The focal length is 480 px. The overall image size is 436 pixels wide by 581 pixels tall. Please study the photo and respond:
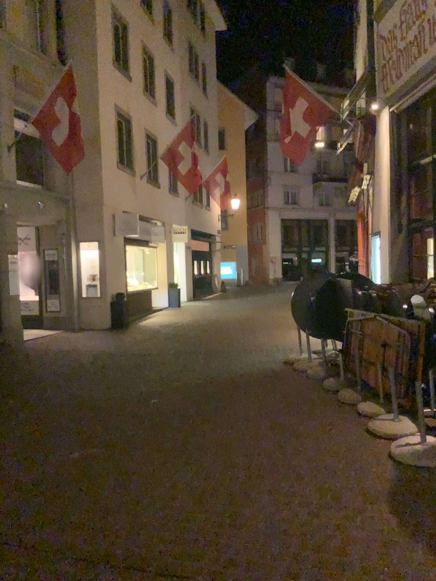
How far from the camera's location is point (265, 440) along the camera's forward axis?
409 cm

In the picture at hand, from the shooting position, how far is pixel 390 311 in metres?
4.73

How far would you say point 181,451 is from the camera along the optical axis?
4012 millimetres

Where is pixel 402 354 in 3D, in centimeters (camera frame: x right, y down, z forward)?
(168, 64, 441)

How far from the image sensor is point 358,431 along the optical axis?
409 cm

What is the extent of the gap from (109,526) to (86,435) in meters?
1.73

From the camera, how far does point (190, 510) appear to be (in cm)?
304

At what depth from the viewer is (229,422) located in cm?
464

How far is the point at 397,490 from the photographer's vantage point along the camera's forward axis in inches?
120

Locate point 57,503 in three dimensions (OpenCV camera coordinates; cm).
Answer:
(-110, 151, 332)

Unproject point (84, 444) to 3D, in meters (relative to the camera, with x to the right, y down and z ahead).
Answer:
(-1.20, 1.45, 4.37)

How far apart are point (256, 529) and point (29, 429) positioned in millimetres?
3039

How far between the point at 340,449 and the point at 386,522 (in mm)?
1054

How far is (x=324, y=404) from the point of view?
489 cm

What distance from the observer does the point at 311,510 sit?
2.90m
